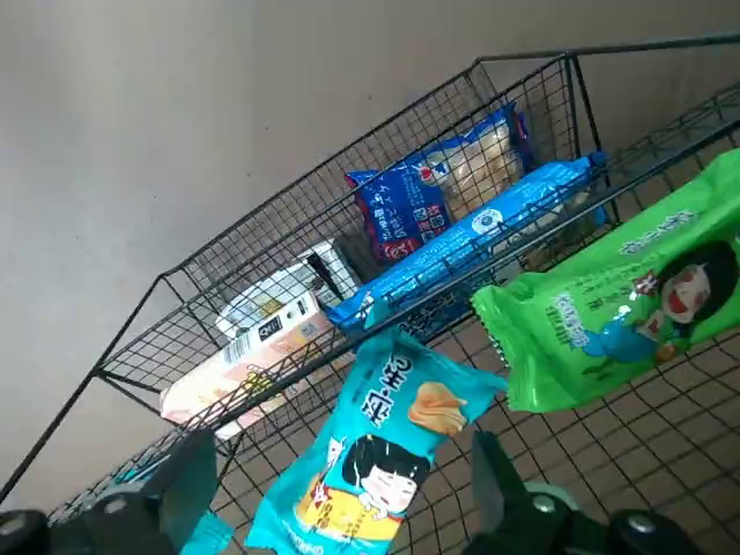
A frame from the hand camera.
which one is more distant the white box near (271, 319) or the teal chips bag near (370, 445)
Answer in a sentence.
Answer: As for the white box near (271, 319) and the teal chips bag near (370, 445), the farther away is the white box.
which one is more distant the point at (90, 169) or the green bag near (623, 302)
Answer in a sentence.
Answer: As for the point at (90, 169) and the green bag near (623, 302), the farther away is the point at (90, 169).
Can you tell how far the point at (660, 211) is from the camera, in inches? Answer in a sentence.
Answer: The distance from the camera to the point at (660, 211) is 6in.
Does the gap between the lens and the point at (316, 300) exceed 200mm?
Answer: yes
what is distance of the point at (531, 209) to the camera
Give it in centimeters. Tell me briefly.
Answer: The depth of the point at (531, 209) is 32cm.
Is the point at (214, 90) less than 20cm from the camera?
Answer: no
